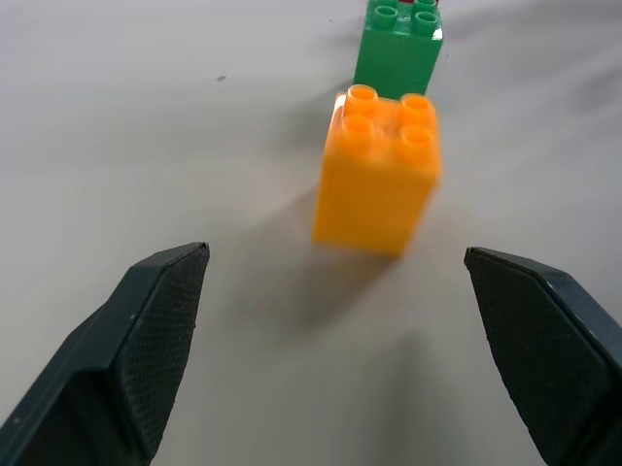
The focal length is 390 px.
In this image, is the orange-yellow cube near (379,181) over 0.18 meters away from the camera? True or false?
False.
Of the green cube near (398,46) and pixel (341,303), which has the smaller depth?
pixel (341,303)
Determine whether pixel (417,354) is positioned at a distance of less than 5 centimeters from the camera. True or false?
False.
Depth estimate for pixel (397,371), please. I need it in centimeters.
10.2
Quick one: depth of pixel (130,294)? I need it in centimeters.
6.7
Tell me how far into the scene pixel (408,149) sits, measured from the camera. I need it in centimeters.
10.0
